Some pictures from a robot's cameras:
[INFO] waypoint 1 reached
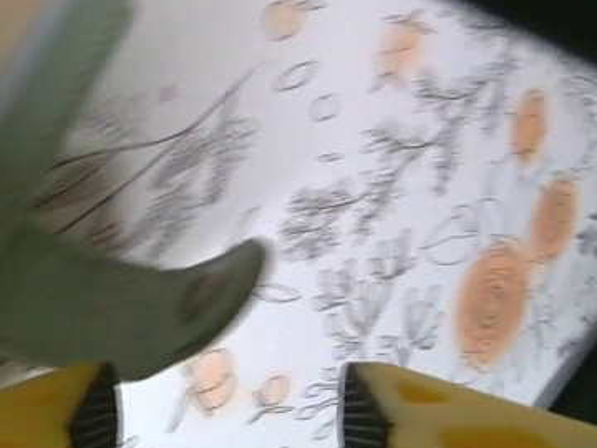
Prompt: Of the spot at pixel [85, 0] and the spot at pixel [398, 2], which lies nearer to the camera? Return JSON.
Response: {"answer": "spot at pixel [85, 0]"}

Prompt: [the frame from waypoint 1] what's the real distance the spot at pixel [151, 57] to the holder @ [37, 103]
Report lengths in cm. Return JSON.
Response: {"answer_cm": 2.3}

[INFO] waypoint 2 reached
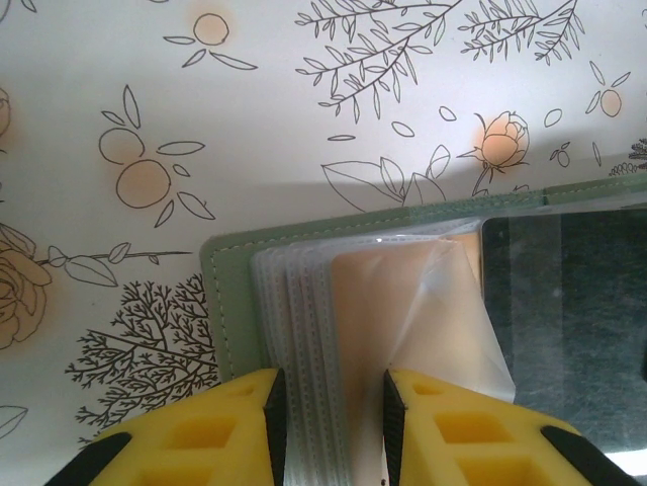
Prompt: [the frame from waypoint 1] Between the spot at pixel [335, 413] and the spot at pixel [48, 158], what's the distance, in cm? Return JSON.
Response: {"answer_cm": 9.9}

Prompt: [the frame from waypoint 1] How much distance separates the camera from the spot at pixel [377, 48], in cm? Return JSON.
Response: {"answer_cm": 15.1}

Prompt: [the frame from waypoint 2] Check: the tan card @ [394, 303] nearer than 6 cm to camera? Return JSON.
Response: {"answer": false}

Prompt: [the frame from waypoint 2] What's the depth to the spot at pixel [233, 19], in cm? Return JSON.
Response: {"answer_cm": 10.0}

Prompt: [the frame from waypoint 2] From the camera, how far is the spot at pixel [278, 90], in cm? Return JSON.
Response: {"answer_cm": 10.4}

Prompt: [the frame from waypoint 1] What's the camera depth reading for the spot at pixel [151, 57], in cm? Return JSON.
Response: {"answer_cm": 11.1}

